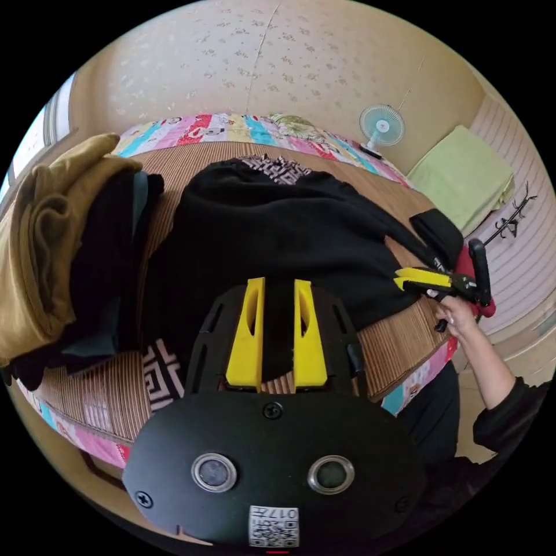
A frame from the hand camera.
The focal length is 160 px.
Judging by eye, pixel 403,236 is 41.4 centimetres from the camera.
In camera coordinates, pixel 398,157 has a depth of 125.1 centimetres.
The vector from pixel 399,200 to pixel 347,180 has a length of 31.6 centimetres.
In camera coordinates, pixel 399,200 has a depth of 61.6 centimetres.
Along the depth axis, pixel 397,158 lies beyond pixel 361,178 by 65.1 centimetres.
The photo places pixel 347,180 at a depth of 55.4 centimetres.
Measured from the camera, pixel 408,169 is 137.6 centimetres away.
